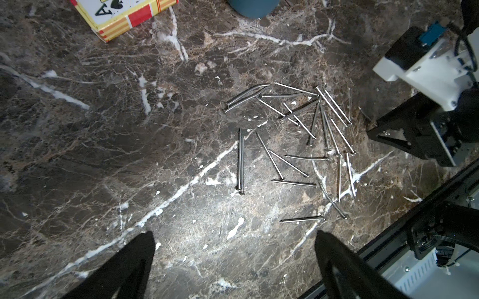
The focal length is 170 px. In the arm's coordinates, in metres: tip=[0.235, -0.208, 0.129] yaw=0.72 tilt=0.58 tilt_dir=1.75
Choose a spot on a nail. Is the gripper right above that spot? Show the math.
Nail: at (263, 144)
Spot straight below the gripper: (205, 191)
Error right in the picture ≈ 0.078 m
Error up in the picture ≈ 0.054 m
Picture right, in the arm's axes = (cos(yaw), sin(yaw)) = (cos(0.72), sin(0.72)) = (0.752, 0.659)
Picture up, in the arm's axes = (-sin(yaw), cos(yaw)) = (-0.659, 0.752)
Move = error right × picture right + error up × picture up = 0.078 × (0.752, 0.659) + 0.054 × (-0.659, 0.752) = (0.023, 0.092) m
New position = tip + move = (0.235, -0.208) + (0.023, 0.092) = (0.258, -0.116) m
Distance to move = √(0.023² + 0.092²) = 0.095 m
Lined up (within 0.02 m)? 0.095 ≥ 0.02, so no
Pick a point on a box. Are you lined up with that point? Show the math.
Box: at (112, 17)
Spot straight below the gripper: (205, 191)
Error right in the picture ≈ -0.090 m
Error up in the picture ≈ 0.167 m
Picture right, in the arm's axes = (cos(yaw), sin(yaw)) = (cos(0.72), sin(0.72)) = (0.752, 0.659)
Picture up, in the arm's axes = (-sin(yaw), cos(yaw)) = (-0.659, 0.752)
Move = error right × picture right + error up × picture up = -0.090 × (0.752, 0.659) + 0.167 × (-0.659, 0.752) = (-0.178, 0.066) m
New position = tip + move = (0.235, -0.208) + (-0.178, 0.066) = (0.057, -0.142) m
Distance to move = √((-0.178)² + 0.066²) = 0.190 m
Lined up (within 0.02 m)? 0.190 ≥ 0.02, so no
